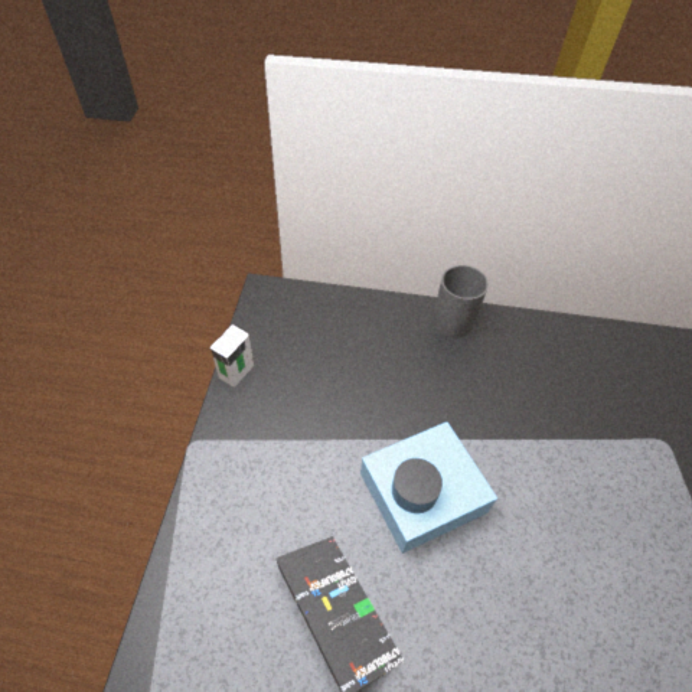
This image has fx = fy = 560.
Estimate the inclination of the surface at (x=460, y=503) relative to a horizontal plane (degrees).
0°.
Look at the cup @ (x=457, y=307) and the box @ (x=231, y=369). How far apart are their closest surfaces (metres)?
0.242 m.
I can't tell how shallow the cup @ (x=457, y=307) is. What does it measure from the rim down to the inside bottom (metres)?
0.078 m.
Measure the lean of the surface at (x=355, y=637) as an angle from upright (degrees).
62°.
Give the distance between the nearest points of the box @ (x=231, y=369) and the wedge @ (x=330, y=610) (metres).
0.218 m.
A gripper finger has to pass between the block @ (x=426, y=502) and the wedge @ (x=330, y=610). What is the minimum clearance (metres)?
0.053 m.
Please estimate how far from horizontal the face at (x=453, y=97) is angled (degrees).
90°.
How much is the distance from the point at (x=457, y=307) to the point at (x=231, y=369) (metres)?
0.284 m.
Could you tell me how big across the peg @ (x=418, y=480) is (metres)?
0.048 m.
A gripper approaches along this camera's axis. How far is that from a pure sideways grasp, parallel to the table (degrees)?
54°.
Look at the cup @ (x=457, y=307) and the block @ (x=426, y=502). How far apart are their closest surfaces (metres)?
0.147 m.
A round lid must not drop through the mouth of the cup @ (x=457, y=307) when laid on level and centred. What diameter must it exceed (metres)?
0.053 m.
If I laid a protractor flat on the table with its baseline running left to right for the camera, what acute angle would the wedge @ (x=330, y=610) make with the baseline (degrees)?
59°.
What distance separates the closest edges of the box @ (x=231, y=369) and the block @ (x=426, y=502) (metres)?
0.189 m.
